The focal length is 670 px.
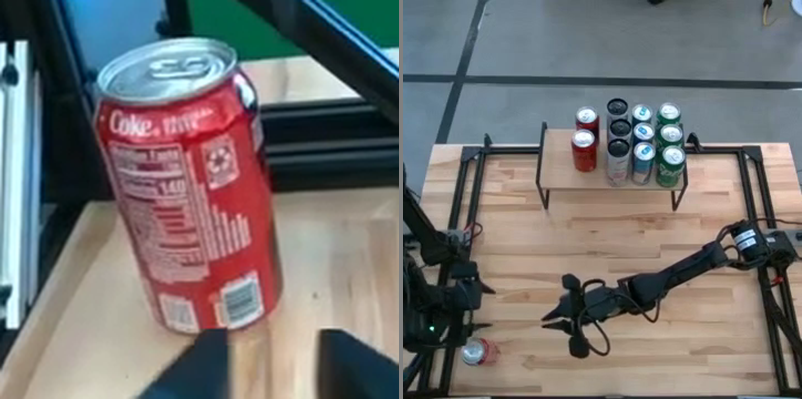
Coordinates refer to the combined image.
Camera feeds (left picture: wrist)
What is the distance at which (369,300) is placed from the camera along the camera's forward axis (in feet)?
1.015

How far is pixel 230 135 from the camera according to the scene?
0.251 metres

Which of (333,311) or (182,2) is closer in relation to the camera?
(333,311)

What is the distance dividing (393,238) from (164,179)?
0.483ft

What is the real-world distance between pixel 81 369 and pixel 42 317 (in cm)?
4.7

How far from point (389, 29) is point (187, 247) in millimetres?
1073

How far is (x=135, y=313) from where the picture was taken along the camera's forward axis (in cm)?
33.4

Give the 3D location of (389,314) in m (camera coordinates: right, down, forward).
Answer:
(0.087, 0.053, 0.300)

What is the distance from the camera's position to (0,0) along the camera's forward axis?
0.354m

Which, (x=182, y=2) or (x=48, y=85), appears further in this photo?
(x=182, y=2)

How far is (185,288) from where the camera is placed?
28.5 centimetres

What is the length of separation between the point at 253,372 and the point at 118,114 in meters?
0.123

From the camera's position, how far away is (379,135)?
1.310ft

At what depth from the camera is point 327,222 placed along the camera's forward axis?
365mm

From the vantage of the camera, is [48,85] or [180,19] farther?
[180,19]

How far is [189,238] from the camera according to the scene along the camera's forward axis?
0.268 m

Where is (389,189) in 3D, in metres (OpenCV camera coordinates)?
(0.108, -0.006, 0.381)
